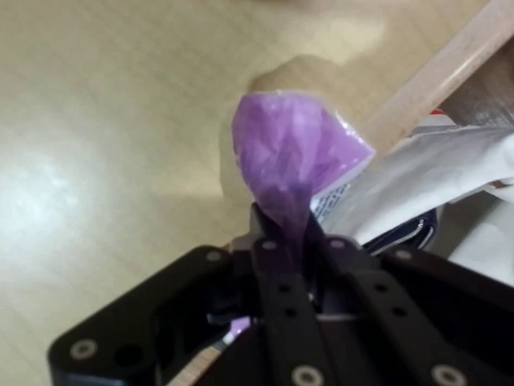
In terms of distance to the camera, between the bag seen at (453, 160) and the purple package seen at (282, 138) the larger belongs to the bag.
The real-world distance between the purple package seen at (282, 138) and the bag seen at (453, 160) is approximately 8.0 inches.
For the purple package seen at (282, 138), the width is 1.8 inches.
